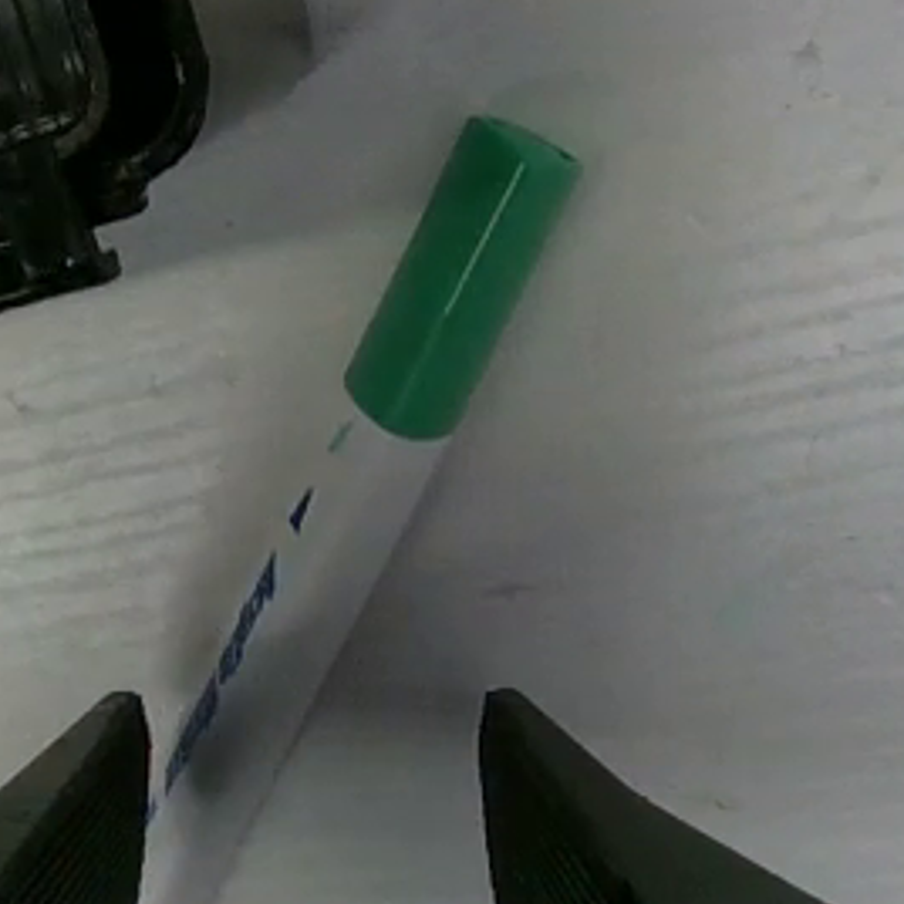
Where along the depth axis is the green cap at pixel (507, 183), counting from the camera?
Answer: Around 12.4 cm.
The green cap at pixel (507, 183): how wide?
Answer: It's about 1.2 cm across.
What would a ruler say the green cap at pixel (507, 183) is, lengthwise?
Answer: Somewhere around 3.1 cm.
